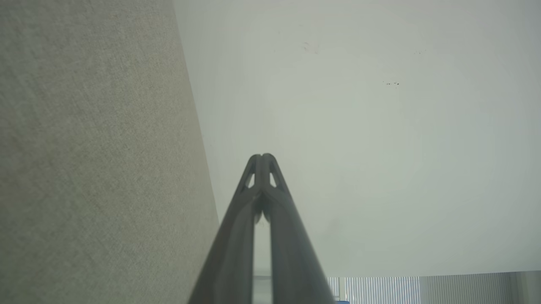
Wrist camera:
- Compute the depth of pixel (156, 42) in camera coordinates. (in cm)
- Pixel (156, 42) sits about 25.3 cm away.
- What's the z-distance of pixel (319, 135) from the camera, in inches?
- That's 24.7 in.
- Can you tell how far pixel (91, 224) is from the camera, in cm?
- That's 16.2 cm.
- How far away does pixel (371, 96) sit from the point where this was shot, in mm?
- 576 mm from the camera.
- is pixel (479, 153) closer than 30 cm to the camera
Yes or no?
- No
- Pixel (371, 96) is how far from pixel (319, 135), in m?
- roughly 0.180 m
